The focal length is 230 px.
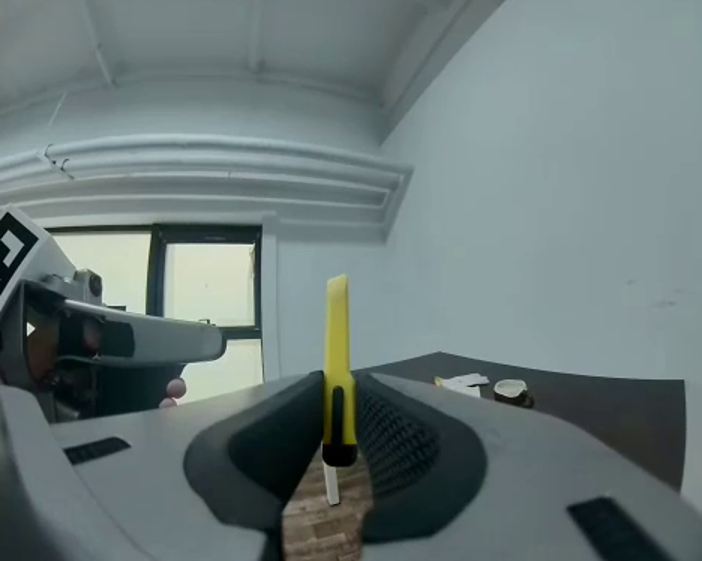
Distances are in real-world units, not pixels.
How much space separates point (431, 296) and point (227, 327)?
167.8 centimetres

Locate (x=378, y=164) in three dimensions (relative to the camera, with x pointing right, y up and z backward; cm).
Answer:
(21.3, 85.1, -153.7)

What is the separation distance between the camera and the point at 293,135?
5.899 ft

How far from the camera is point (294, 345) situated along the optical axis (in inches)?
68.86

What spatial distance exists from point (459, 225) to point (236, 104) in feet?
7.32

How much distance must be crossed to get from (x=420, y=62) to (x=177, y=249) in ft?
9.35

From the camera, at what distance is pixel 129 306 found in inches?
59.21

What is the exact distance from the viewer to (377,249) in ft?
6.75

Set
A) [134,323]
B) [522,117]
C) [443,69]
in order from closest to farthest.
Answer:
1. [134,323]
2. [522,117]
3. [443,69]

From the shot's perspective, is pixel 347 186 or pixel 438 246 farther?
pixel 347 186

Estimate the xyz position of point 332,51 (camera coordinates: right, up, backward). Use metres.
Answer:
(-0.155, 2.307, -1.642)

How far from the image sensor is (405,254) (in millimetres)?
1800

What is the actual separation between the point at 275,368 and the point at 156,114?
2555 mm

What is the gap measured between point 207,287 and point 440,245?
1.93 meters

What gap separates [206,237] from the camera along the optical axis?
5.891ft

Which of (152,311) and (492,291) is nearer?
(492,291)

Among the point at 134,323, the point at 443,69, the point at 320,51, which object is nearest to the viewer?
the point at 134,323

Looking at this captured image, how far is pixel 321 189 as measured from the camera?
1.93 metres

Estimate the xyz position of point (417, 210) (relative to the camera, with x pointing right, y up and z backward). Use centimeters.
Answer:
(50.6, 51.7, -162.3)

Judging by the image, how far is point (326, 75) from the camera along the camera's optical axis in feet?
6.28

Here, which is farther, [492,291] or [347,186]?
[347,186]

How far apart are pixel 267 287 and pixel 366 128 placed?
189.3 centimetres

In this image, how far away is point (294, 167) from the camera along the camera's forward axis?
1.50 m
